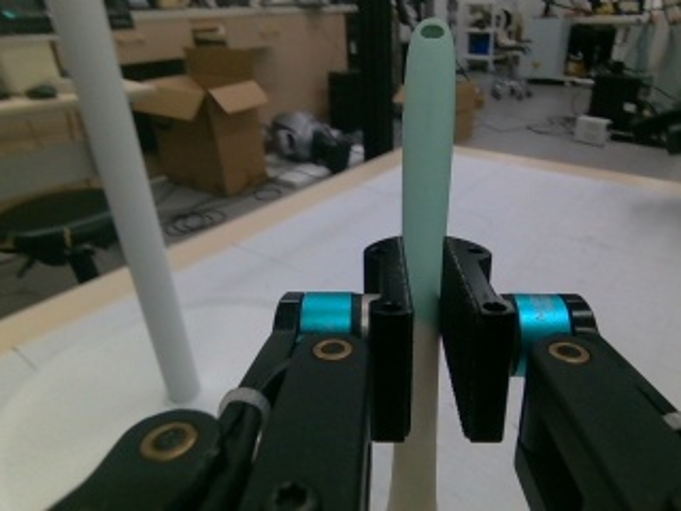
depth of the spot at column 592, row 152 I'd estimate 108.5 in.
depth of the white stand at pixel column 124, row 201 I'd estimate 8.8 in.
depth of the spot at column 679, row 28 I'd estimate 113.1 in.
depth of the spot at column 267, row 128 I'd estimate 109.7 in.
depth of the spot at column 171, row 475 I'd estimate 2.0 in.
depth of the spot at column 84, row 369 I'd estimate 12.3 in.
